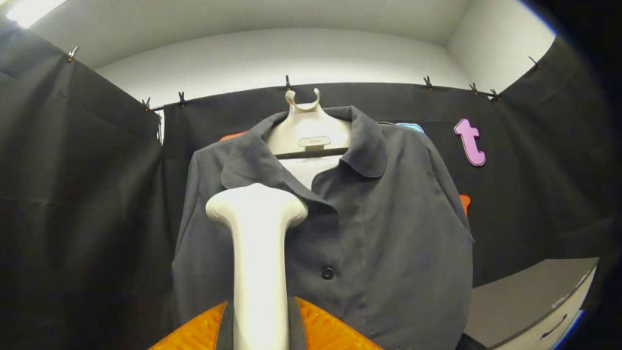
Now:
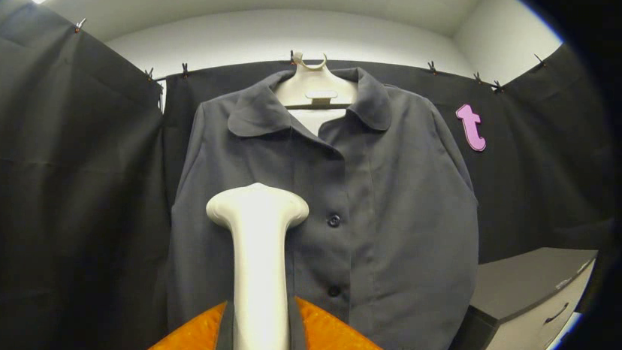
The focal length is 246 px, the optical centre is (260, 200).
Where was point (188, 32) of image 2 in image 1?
[184, 58]
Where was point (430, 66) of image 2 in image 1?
[425, 81]
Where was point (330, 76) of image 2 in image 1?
[324, 117]
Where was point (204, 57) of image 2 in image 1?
[200, 84]
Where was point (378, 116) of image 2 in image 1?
[372, 162]
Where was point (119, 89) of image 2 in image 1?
[117, 122]
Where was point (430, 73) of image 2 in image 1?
[426, 88]
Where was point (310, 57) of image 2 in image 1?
[305, 82]
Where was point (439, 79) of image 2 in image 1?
[435, 94]
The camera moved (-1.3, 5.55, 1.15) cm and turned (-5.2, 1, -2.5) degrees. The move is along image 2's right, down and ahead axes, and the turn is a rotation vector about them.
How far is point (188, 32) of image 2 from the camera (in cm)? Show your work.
Same point in image 1: (184, 58)
Lens distortion: too large to triangulate
Estimated depth ≈ 167.9 cm
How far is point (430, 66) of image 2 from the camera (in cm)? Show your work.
Same point in image 1: (425, 81)
Lens distortion: too large to triangulate
Estimated depth ≈ 95.0 cm
